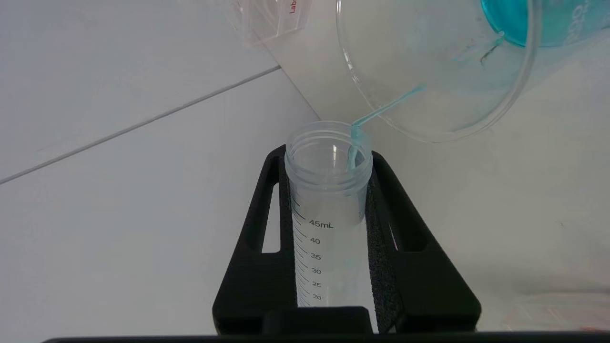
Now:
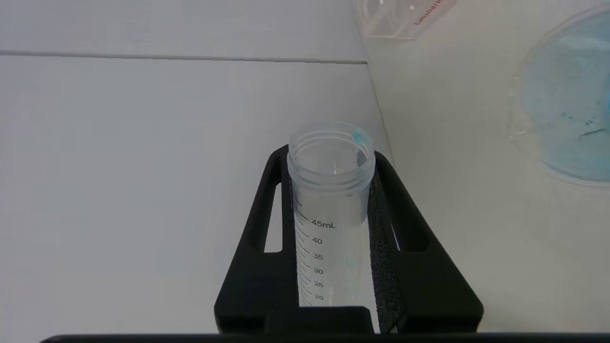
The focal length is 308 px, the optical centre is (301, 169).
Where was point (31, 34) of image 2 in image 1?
out of view
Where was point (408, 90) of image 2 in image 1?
[324, 76]
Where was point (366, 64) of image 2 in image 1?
[280, 67]
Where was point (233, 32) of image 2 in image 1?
[135, 96]
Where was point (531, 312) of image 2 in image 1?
[527, 258]
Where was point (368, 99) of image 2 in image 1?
[295, 101]
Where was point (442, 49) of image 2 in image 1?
[329, 25]
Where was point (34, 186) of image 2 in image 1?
out of view
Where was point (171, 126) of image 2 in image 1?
[102, 217]
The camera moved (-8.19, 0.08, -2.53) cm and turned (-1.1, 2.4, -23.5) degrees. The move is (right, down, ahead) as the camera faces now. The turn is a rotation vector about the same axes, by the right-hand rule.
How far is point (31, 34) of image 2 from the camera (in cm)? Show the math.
Match in image 1: out of view, so can't triangulate
Depth by eye ≈ 32.2 cm
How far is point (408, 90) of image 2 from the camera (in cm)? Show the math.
Match in image 1: (324, 76)
Lens distortion: small
With the camera's turn undone = (324, 76) rotated by (1.1, -2.4, 23.5) degrees = (348, 84)
Shift in x = 348 − 408 = -60 px
Pixels from centre = 348 − 301 = 47 px
Depth = (focal length × move right − pixels from centre × move ahead) / shift = (308 × (-8.19) − 47 × (-2.53)) / (-60) = (-2522.52 − (-118.91)) / (-60) = -2403.61 / (-60) = 40.1 cm
